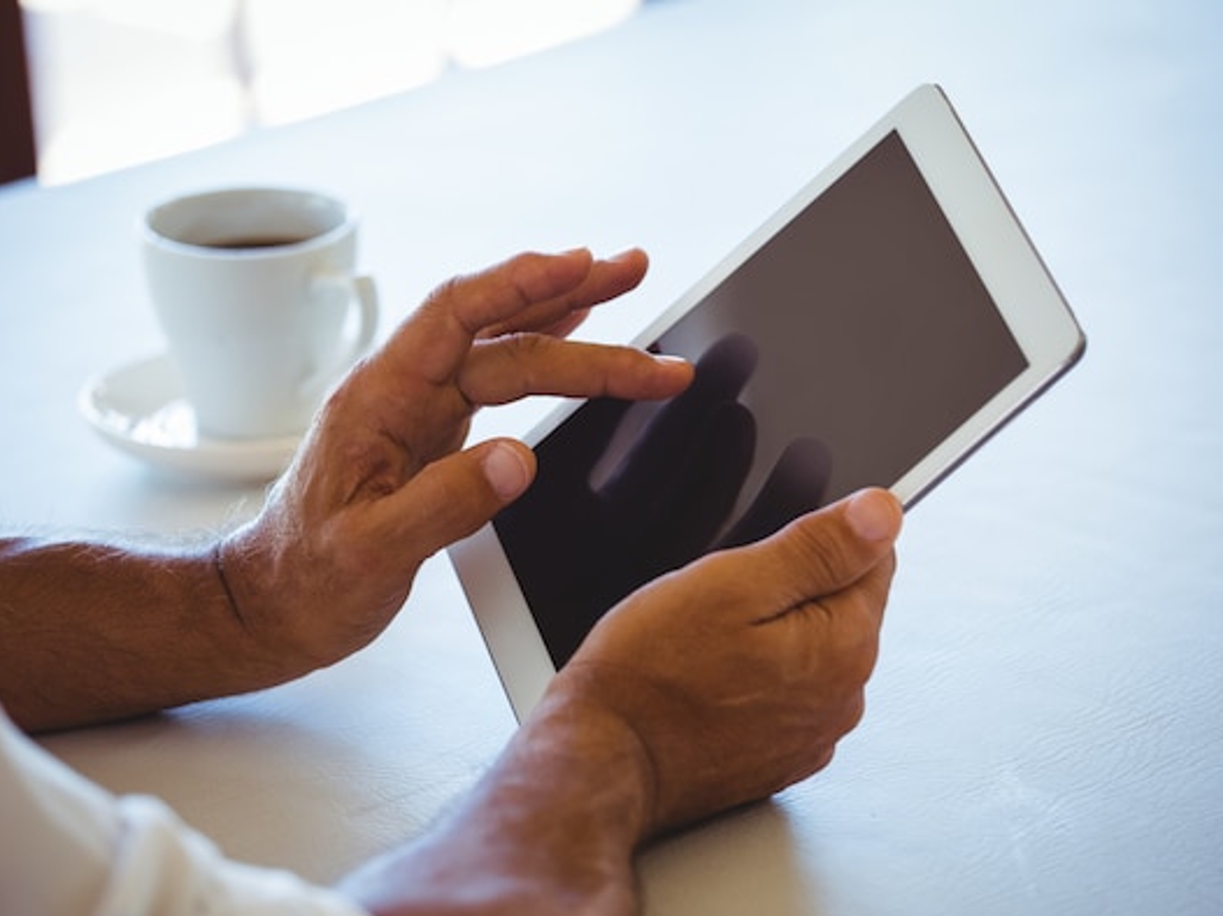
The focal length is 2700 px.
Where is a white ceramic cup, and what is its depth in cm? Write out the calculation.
Position in the image: (259, 303)
Opposite edges: (238, 189), (280, 435)
Size in the image = √((280 − 238)² + (435 − 189)²) = 250 px
Actual size ≈ 9.4 cm
Distance from the camera = focal length × actual size ÷ size in the image = 2700 × 9.4 ÷ 250 = 101.5 cm
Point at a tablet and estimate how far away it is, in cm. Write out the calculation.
Position in the image: (787, 389)
Opposite edges: (480, 626), (1010, 212)
Size in the image = √((1010 − 480)² + (626 − 212)²) = 673 px
Actual size ≈ 21.3 cm
Distance from the camera = focal length × actual size ÷ size in the image = 2700 × 21.3 ÷ 673 = 85.5 cm
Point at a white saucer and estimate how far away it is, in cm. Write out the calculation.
Position in the image: (173, 426)
Opposite edges: (84, 387), (277, 473)
Size in the image = √((277 − 84)² + (473 − 387)²) = 211 px
Actual size ≈ 8.1 cm
Distance from the camera = focal length × actual size ÷ size in the image = 2700 × 8.1 ÷ 211 = 103.6 cm
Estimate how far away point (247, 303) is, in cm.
99.4
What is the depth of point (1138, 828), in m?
0.809
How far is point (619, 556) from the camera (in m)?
0.863
